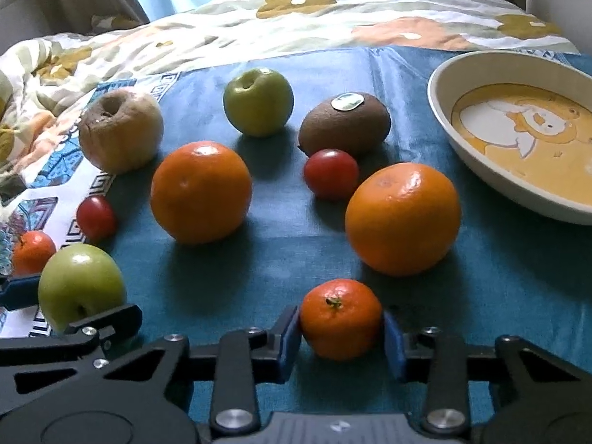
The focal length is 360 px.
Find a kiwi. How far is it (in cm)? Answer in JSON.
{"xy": [345, 123], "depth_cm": 22.3}
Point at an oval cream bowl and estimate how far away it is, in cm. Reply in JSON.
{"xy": [440, 97], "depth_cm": 24.7}
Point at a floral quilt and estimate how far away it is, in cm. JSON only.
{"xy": [238, 29], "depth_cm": 93.3}
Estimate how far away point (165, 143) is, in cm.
28.4
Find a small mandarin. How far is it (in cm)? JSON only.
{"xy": [341, 319], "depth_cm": 12.7}
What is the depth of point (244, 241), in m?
0.211
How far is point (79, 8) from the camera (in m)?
1.126
